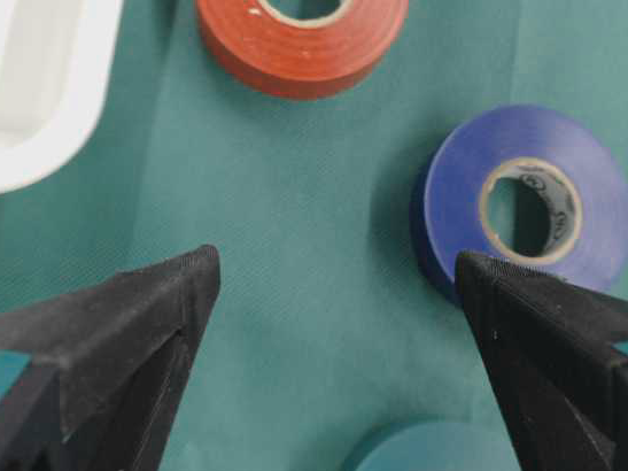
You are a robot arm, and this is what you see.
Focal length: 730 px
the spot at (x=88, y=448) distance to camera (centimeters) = 12
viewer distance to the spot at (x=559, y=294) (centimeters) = 12
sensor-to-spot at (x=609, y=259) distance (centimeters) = 25
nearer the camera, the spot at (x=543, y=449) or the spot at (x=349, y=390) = spot at (x=543, y=449)
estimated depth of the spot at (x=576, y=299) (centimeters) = 12
